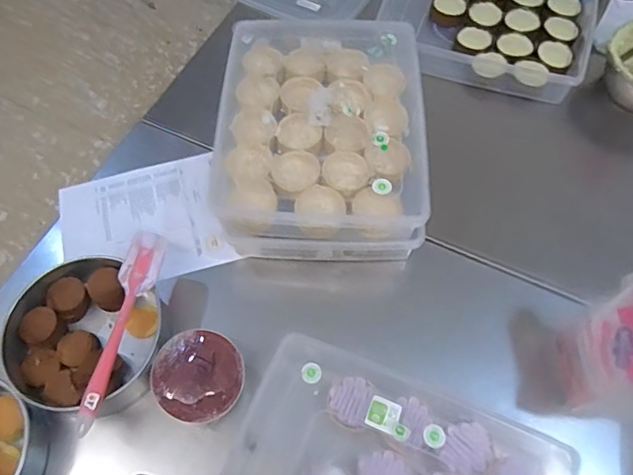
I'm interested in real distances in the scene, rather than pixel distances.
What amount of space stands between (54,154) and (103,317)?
1282mm

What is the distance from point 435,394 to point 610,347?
20.6 centimetres

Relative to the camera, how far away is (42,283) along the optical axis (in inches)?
26.20

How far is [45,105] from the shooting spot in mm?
1850

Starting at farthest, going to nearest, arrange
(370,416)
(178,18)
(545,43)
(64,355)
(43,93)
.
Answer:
(178,18)
(43,93)
(545,43)
(64,355)
(370,416)

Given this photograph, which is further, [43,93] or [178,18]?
[178,18]

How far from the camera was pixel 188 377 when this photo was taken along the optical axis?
0.62m

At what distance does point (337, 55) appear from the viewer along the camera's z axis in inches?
32.26

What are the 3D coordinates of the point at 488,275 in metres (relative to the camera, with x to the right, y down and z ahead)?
(0.248, 0.056, 0.744)

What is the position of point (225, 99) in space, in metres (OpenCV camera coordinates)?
(-0.127, -0.193, 0.697)

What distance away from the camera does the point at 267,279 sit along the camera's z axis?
0.75 m

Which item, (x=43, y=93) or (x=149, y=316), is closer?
(x=149, y=316)

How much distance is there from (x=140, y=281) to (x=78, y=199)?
0.23 m

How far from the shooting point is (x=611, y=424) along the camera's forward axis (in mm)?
653

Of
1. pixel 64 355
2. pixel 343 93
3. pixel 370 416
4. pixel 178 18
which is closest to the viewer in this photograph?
pixel 370 416

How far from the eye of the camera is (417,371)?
71.5 centimetres

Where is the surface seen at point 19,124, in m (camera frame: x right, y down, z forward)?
(-1.104, -0.419, 1.801)

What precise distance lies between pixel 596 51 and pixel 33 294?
3.255 feet

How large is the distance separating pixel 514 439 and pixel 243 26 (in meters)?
0.68

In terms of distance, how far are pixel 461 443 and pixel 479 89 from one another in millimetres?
594

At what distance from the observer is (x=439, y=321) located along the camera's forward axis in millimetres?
740

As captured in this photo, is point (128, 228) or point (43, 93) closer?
point (128, 228)

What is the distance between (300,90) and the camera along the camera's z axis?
765 mm
